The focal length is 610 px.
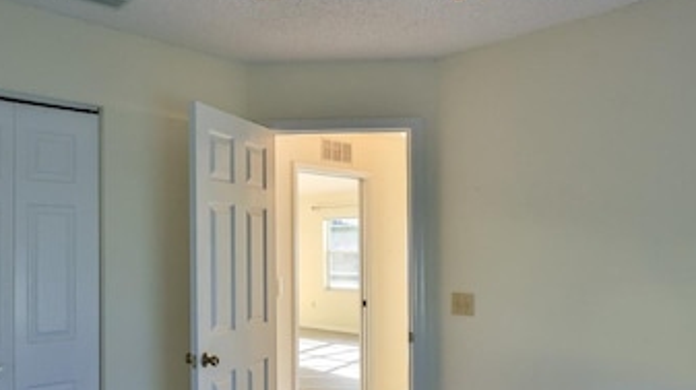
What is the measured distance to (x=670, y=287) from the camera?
2.66m

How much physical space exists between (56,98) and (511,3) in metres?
1.88

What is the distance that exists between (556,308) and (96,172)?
214 cm

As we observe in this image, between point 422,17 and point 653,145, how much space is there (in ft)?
3.47

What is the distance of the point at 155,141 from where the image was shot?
2.80m

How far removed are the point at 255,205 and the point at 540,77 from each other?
1.43m

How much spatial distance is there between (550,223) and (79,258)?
2.11 meters

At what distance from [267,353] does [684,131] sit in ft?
6.63

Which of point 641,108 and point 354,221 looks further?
point 354,221

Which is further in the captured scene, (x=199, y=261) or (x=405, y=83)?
(x=405, y=83)

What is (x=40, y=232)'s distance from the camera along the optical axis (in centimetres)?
234

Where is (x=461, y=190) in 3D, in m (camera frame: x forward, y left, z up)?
(3.28, -0.55, 0.01)

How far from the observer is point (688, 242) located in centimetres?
263

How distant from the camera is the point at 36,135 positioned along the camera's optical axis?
7.80 ft

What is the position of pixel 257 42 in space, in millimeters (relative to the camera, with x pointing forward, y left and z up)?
(2935, 442, 711)

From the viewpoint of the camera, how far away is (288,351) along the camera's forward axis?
4423 mm

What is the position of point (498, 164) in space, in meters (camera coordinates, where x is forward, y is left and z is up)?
(3.17, -0.70, 0.13)

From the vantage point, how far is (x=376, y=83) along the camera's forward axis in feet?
11.0

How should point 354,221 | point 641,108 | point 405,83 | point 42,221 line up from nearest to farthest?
point 42,221 → point 641,108 → point 405,83 → point 354,221

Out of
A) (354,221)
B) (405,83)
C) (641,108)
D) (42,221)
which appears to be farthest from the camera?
(354,221)

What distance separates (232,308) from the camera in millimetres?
2770

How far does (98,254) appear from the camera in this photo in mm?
2535
